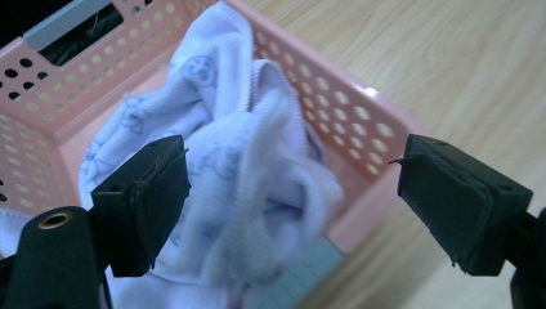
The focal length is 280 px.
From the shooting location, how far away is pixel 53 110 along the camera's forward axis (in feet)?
0.89

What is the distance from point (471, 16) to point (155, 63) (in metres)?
0.31

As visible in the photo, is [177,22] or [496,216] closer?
[496,216]

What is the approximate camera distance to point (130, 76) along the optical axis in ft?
0.98

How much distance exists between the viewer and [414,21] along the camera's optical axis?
254 millimetres

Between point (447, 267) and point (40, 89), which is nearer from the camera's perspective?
point (447, 267)

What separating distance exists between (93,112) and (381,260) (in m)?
0.30

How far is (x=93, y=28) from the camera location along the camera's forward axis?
0.27m

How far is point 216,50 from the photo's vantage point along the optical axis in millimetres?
184

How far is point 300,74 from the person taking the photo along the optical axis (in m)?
0.17

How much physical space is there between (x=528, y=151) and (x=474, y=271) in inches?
6.75

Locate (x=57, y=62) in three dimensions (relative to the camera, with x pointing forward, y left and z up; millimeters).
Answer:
(261, 203, 87)

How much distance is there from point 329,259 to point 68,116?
30.0cm

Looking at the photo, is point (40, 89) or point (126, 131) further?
point (40, 89)

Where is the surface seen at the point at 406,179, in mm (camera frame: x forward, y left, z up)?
(95, -46, -9)

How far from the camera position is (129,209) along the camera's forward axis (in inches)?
2.66

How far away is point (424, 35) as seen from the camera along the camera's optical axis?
9.63 inches

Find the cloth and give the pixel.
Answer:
[251,193]
